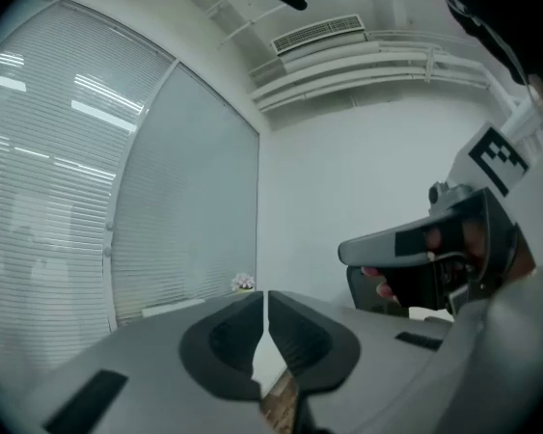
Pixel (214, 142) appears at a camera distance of 96 cm.
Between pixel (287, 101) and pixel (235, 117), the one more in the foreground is pixel (235, 117).
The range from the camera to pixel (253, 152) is 139 cm.
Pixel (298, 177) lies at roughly 141 cm from the camera.
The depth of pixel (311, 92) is 134 cm.
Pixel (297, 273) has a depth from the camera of 116 cm.
